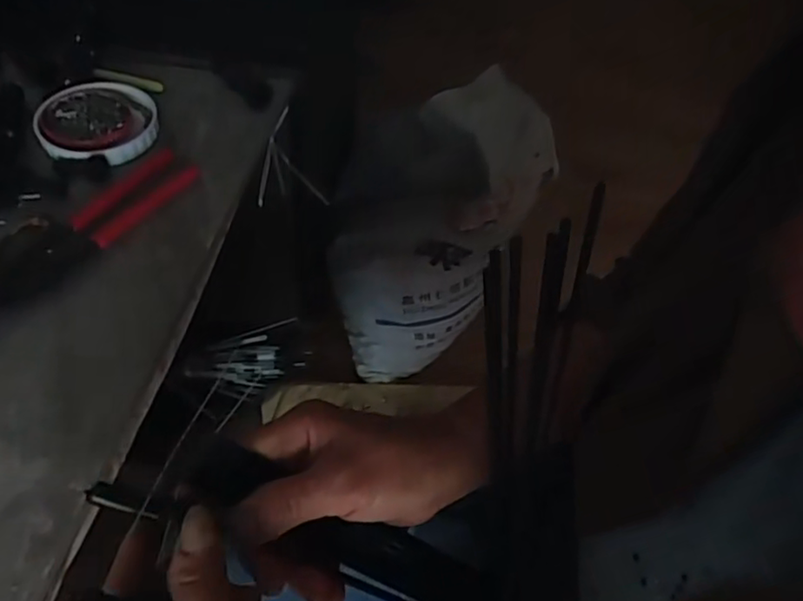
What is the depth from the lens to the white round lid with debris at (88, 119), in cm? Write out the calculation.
Edge pixels: (32, 124), (158, 124)
Physical size across the view ≈ 9.8 cm
Size in the image = 158 - 32 = 126 px
Focal length ≈ 650 px
Depth = focal length · physical size / size in the image = 650 · 9.8 / 126 = 50.6 cm
